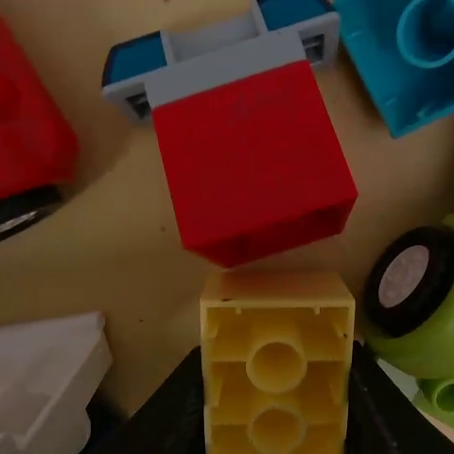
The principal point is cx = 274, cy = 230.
Give the 3D coordinates of the round black wheel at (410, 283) relative to the camera origin, in cm, with the axis convention x right, y up, z forward.
(3.2, -1.2, 8.6)
Output the position of the red car relative to the camera: x, y, z in cm, axes x right, y up, z forward.
(-5.3, 1.7, 7.6)
